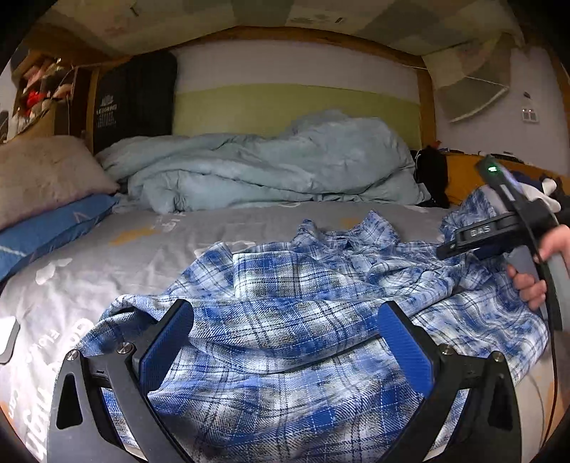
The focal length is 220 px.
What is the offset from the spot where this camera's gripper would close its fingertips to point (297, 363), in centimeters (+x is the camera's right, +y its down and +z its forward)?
(1.2, 6.0, 2.2)

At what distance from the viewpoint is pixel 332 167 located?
2.328ft

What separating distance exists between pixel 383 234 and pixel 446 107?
1.236 meters

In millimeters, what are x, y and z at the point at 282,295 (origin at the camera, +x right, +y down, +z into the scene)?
(0, 52, 206)

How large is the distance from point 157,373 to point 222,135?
35.23 inches

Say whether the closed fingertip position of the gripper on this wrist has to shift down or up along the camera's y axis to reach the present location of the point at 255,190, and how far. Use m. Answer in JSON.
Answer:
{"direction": "up", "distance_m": 0.191}

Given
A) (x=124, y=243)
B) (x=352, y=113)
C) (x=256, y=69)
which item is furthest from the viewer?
(x=352, y=113)

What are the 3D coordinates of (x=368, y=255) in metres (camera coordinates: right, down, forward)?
(0.144, 0.026, 0.352)

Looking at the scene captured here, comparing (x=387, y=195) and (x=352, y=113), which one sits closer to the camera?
(x=387, y=195)

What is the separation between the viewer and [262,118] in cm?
97.8

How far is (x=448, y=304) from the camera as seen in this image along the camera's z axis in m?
0.214

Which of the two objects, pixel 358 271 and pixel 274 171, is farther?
pixel 274 171

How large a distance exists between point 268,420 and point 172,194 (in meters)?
0.692

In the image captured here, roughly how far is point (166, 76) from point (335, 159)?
3.057 feet

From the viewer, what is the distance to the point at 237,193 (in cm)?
66.9

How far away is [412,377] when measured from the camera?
0.065 m

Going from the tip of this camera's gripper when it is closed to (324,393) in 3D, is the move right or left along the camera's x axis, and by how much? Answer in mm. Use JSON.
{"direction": "right", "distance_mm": 30}

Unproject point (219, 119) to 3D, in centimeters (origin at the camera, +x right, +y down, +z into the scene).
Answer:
(-31.3, -59.8, 95.0)

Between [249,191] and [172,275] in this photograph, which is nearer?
[172,275]

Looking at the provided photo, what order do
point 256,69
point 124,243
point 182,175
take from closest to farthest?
point 124,243
point 182,175
point 256,69

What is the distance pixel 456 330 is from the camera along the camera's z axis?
0.546 ft

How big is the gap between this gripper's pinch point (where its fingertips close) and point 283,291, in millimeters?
79

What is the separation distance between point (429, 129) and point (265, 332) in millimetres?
1558

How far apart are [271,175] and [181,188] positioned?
29.5 centimetres

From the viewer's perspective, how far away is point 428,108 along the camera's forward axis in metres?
1.026

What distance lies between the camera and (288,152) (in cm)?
76.4

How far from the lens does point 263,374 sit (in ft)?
0.490
